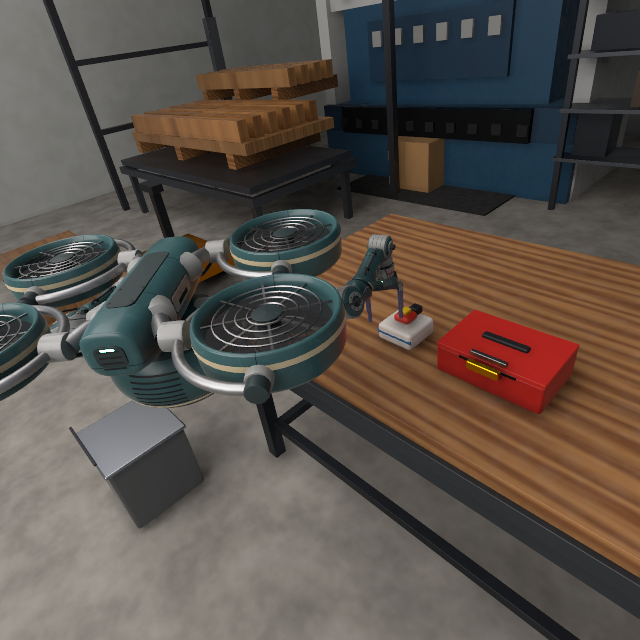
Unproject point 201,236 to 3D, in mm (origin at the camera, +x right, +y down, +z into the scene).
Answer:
(-1285, -906, 4824)

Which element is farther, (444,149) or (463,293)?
(444,149)

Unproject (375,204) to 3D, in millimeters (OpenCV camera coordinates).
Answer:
(619, -1288, 4958)

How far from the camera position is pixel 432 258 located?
1.883 metres

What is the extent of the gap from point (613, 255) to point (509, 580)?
2.753 m

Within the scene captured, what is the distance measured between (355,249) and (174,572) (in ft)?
5.069

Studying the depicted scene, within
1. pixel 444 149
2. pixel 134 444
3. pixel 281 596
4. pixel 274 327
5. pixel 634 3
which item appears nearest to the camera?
pixel 274 327

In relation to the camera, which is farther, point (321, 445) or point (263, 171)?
point (263, 171)

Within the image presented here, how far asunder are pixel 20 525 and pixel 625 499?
2.358 meters

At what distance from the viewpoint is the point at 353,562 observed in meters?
1.700

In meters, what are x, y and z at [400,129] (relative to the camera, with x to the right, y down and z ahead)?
(0.928, -2.196, 5.126)

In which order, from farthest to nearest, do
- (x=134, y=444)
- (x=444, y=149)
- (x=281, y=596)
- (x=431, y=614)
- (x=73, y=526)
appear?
(x=444, y=149) > (x=73, y=526) > (x=134, y=444) > (x=281, y=596) > (x=431, y=614)

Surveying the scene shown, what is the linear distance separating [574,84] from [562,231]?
118.1 centimetres

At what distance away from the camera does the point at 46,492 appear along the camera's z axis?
2172 millimetres

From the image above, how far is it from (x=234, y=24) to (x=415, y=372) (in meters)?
8.169

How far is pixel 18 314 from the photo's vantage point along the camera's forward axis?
0.811m

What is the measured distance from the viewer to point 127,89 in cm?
665.3

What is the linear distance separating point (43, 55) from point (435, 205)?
215.81 inches

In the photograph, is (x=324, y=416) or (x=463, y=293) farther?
(x=324, y=416)

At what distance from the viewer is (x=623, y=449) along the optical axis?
996 mm

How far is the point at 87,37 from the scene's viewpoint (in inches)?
240.47

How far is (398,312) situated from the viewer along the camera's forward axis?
1414 mm

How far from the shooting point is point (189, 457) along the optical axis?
1985 mm
